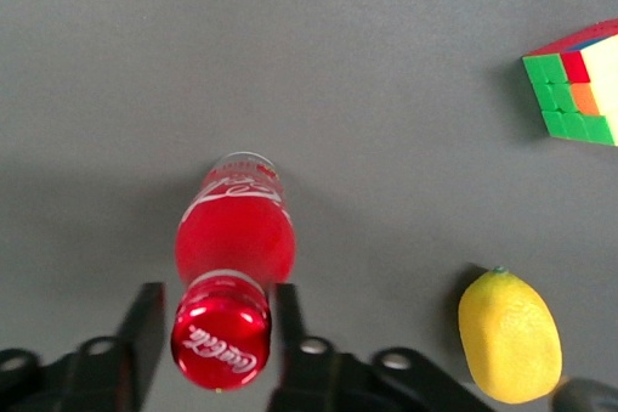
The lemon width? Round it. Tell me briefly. 2 inches, roughly.
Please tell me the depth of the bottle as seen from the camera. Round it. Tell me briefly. Roughly 7 inches.
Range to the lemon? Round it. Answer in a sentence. It's roughly 11 inches from the lens.
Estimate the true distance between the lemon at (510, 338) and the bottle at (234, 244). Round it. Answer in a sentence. It's about 8 inches.
